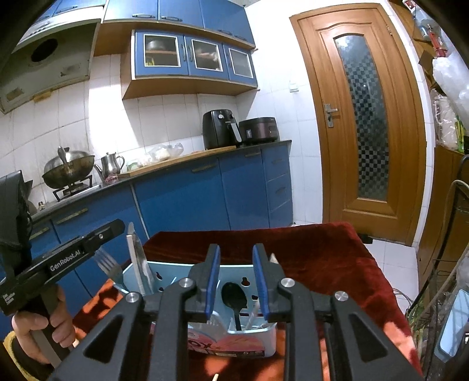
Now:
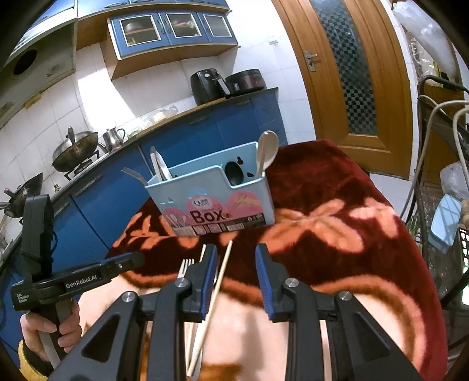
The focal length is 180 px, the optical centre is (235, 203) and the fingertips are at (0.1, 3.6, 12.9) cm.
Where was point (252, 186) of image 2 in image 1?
[256, 333]
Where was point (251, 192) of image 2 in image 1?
[254, 337]
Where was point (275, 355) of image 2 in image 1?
out of view
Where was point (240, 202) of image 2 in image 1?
[237, 342]
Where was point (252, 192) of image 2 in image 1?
[255, 337]
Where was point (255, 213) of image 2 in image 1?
[254, 350]
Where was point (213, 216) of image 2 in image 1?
[199, 344]
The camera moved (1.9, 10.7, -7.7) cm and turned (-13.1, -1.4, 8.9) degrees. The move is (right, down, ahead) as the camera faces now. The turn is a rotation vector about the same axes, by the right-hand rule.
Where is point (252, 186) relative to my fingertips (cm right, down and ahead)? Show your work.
Same point in image 1: (256, 333)
Lens distortion: too large to triangulate
Estimated depth ≈ 23.8 cm
Right of the camera = (x - centre x) · depth / focal length = (252 - 235) · 23.8 / 180 = 2.2 cm
Down from the camera = (y - centre y) · depth / focal length = (186 - 203) · 23.8 / 180 = -2.2 cm
Offset = (right, down, depth) - fingertips = (2.2, -2.2, 23.8) - (0.1, 3.6, 12.9) = (2.1, -5.8, 10.9) cm
Between the fingers? no
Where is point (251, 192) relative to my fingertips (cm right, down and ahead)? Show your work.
Same point in image 1: (254, 337)
Lens distortion: too large to triangulate
Estimated depth ≈ 24.3 cm
Right of the camera = (x - centre x) · depth / focal length = (251 - 235) · 24.3 / 180 = 2.2 cm
Down from the camera = (y - centre y) · depth / focal length = (192 - 203) · 24.3 / 180 = -1.5 cm
Offset = (right, down, depth) - fingertips = (2.2, -1.5, 24.3) - (0.1, 3.6, 12.9) = (2.1, -5.1, 11.4) cm
Between the fingers? no
